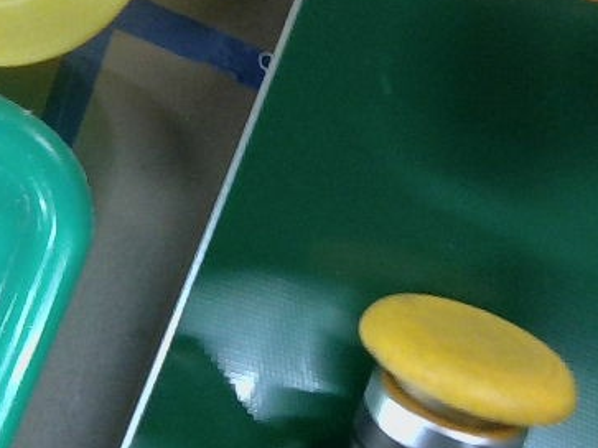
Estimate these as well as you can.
Say which is nearer to the lens: point (504, 152) or point (91, 101).
point (504, 152)

Please tell me the depth of point (552, 373) as seen from the camera. Roughly is fine.
130 mm

Which lies at the greater depth: point (455, 231) or point (173, 224)?
point (173, 224)

camera to point (463, 25) distance pls
Roughly is fine.
135 mm

Let me know whether point (445, 410) is farther from the camera than 100 mm. Return a boolean.
true

Let me check the distance from point (445, 410) to point (463, 25). Roughly is fine.
67 mm

In three-dimensional space, how far apart are point (173, 224) and point (504, 152)? Roughly is fine.
102 mm

